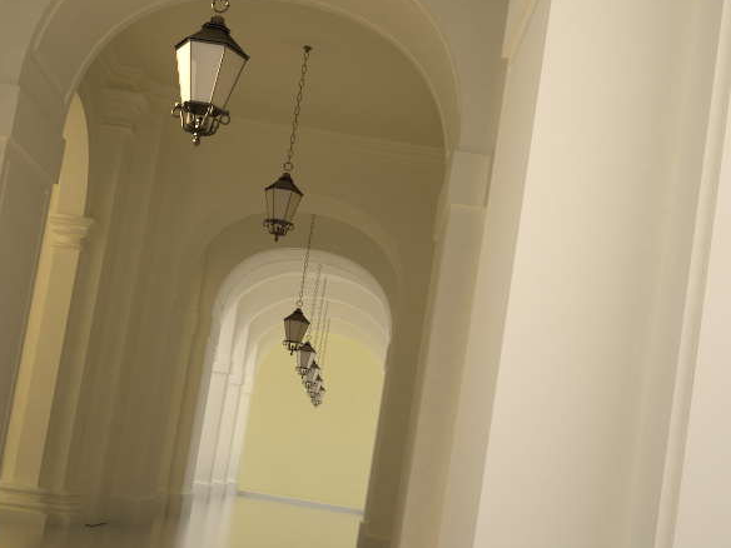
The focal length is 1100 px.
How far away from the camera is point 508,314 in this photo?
4123 millimetres

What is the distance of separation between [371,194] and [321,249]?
4.58 m

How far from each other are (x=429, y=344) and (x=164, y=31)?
7.56 m

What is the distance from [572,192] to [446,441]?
15.0 feet

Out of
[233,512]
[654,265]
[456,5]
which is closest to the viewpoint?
[654,265]

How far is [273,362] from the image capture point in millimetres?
43762

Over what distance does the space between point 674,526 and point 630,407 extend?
1.86 ft

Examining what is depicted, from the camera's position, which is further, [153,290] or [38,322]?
[153,290]

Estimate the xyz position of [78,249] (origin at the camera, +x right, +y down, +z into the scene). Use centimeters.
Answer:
(-399, -33, 1517)

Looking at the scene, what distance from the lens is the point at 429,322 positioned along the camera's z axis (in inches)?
359

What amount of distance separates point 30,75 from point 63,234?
6.27m

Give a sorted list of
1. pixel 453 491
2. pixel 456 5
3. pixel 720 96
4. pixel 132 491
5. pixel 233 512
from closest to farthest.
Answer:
pixel 720 96 → pixel 453 491 → pixel 456 5 → pixel 132 491 → pixel 233 512

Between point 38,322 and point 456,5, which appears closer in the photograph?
point 456,5

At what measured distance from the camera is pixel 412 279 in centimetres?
1736

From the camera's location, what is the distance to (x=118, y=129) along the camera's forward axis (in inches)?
622

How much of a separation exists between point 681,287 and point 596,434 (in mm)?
628

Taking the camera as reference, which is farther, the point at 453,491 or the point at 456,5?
the point at 456,5

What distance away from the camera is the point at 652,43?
14.2 ft

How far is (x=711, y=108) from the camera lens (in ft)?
12.8

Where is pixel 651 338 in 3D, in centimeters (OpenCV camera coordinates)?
(106, 24, 412)

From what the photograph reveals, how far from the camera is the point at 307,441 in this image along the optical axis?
142ft

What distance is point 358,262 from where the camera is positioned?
2198 centimetres

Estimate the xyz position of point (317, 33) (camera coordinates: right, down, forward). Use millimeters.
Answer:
(-599, -2938, 13755)
